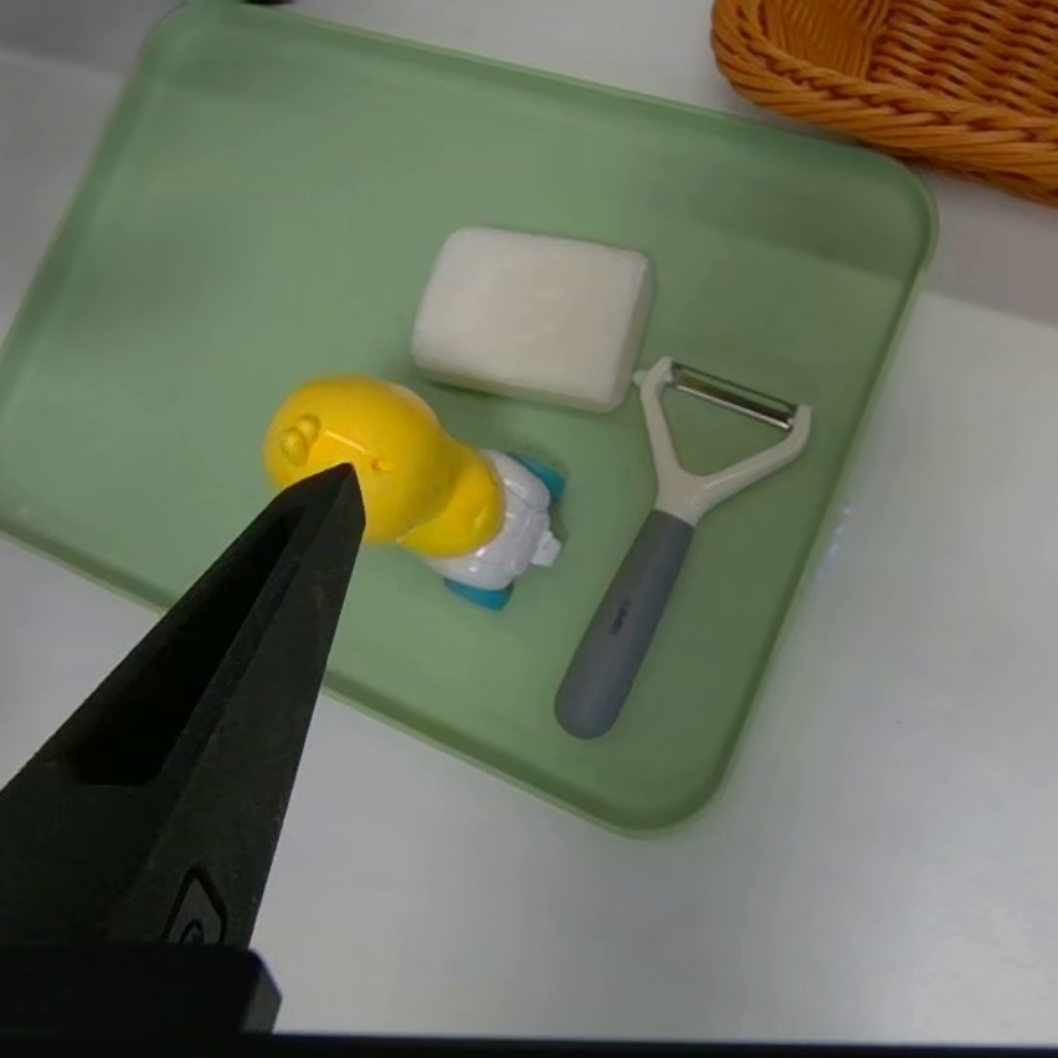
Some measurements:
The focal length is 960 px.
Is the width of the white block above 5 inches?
no
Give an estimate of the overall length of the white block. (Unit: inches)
It's about 3.5 inches long.
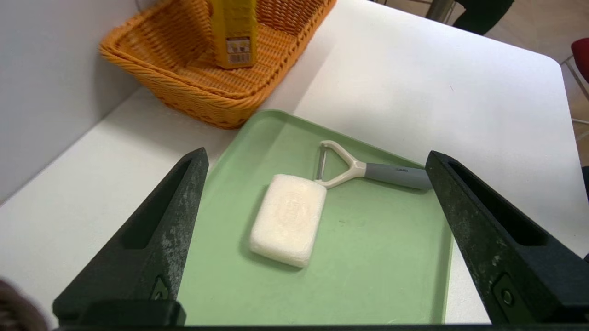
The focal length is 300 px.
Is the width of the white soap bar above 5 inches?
no
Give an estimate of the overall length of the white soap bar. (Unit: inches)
It's about 3.4 inches long.
